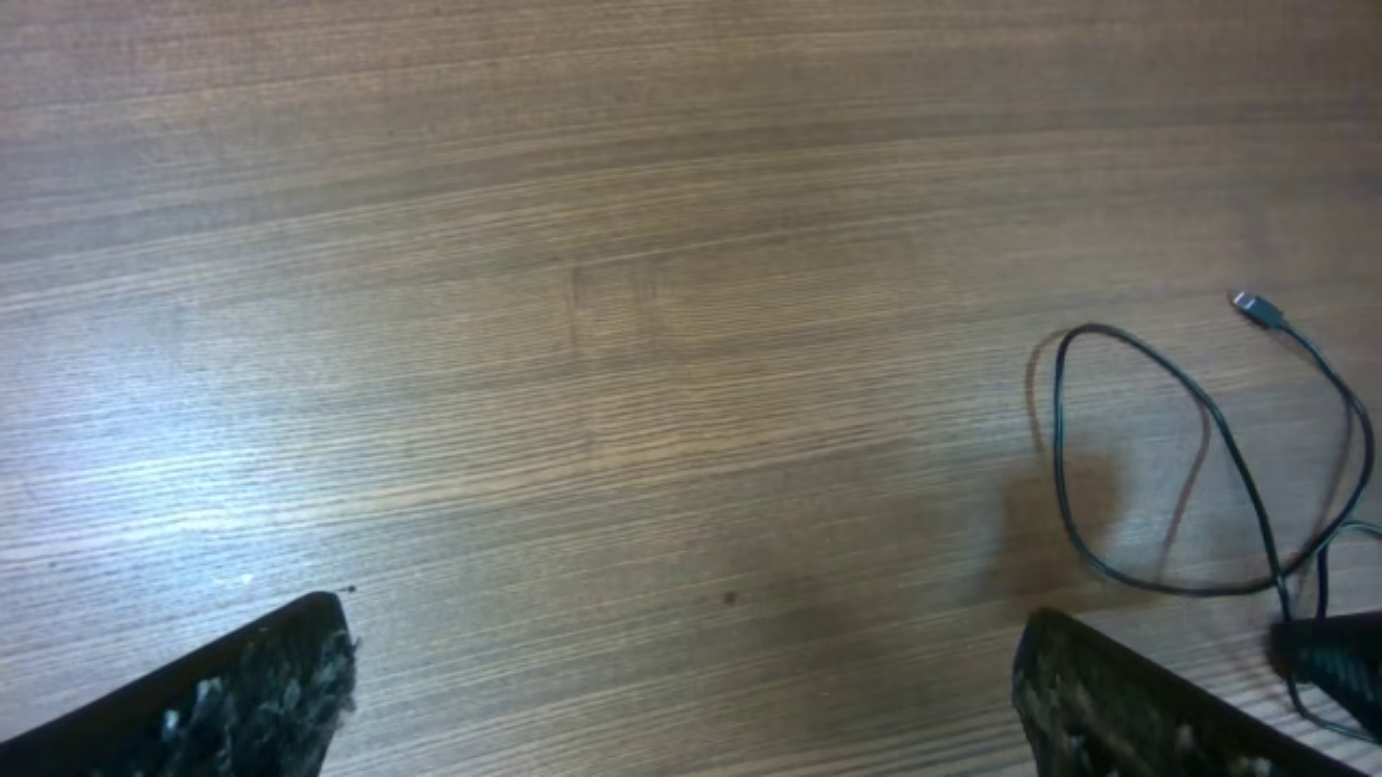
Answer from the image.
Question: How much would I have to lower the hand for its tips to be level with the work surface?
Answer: 21.0 cm

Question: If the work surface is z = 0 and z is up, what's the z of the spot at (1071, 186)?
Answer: 0.0 cm

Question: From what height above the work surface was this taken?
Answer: 30.9 cm

